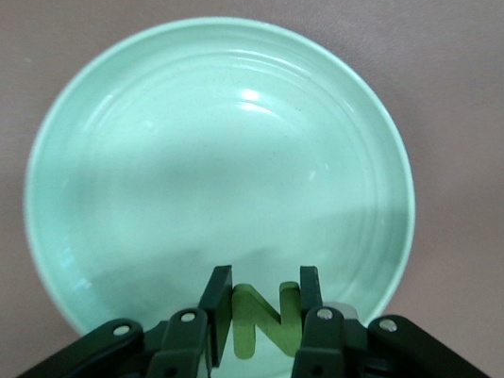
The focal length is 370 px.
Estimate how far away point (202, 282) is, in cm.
21.2
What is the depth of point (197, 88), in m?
0.197
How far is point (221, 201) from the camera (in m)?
0.207
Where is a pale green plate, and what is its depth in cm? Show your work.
Pixel: (216, 141)
Opposite edges: (26, 179), (409, 165)
Apparent size = √((409 - 26)² + (179 - 165)²) = 383 px
Physical size ≈ 19.1 cm
Depth = focal length · physical size / apparent size = 370 · 19.1 / 383 = 18.5 cm
